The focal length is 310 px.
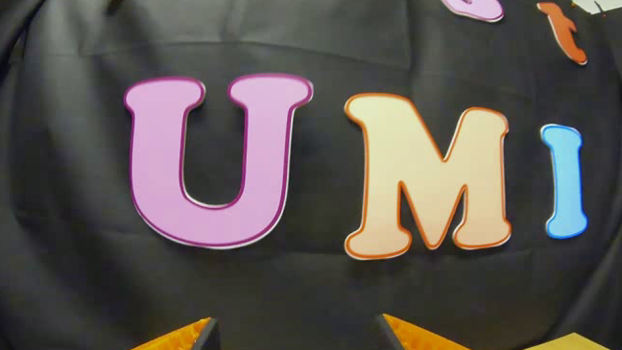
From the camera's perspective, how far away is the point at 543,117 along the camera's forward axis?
0.507m

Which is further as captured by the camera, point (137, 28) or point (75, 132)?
point (137, 28)

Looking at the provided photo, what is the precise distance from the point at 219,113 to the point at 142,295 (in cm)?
37.6

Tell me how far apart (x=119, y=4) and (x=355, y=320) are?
89.3cm

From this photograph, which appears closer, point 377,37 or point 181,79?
point 181,79

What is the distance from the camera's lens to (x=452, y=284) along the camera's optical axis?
0.462 m

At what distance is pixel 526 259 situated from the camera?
471 mm

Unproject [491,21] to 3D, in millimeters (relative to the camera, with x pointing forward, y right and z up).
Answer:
(549, 431, 420)

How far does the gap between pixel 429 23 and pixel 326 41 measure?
24.3 cm

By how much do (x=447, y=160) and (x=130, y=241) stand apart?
0.550 metres

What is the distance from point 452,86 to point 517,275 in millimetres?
431

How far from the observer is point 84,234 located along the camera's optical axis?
0.421 meters

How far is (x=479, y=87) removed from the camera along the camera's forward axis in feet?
1.682

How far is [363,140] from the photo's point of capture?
47.5 cm

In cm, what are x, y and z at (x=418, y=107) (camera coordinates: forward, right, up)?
(49.4, 18.4, 13.2)

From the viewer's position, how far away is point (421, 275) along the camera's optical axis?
46.2cm

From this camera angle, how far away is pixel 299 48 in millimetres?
494

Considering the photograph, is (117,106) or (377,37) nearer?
(117,106)

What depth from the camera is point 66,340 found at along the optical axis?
0.385m

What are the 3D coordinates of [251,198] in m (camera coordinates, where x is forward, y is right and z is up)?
(0.447, -0.087, -0.038)

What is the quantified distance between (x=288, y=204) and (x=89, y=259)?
378 mm
